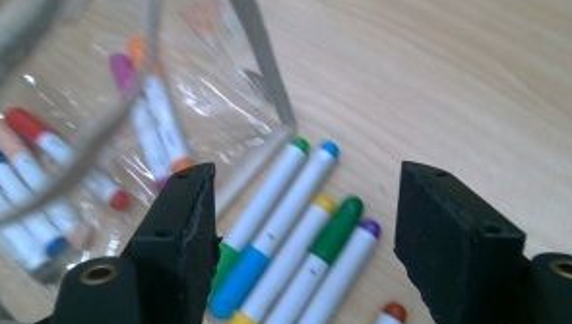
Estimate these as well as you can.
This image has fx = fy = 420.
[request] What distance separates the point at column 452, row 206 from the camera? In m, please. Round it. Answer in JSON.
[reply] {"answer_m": 0.08}
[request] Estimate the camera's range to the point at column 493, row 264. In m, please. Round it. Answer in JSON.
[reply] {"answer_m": 0.07}
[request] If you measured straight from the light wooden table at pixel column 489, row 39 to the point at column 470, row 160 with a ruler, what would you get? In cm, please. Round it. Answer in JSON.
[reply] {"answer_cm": 10}
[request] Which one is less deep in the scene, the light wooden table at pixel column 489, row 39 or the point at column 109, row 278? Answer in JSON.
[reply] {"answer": "point at column 109, row 278"}
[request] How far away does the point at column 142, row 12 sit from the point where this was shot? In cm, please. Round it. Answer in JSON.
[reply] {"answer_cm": 37}
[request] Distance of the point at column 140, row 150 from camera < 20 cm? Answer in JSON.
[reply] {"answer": false}
